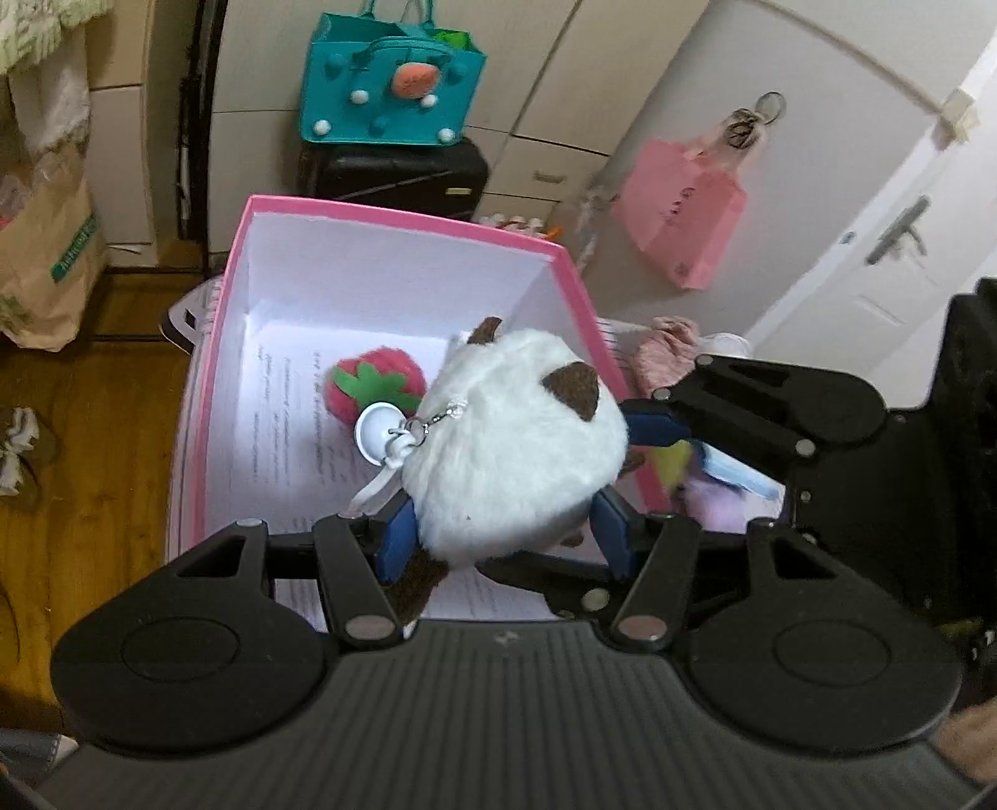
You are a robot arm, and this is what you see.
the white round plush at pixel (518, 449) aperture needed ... 60 mm
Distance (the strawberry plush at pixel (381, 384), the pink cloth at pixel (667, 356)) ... 247 mm
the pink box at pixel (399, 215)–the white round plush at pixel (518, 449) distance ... 184 mm
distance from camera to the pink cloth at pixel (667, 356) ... 388 mm
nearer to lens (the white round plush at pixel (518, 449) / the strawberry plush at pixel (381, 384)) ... the white round plush
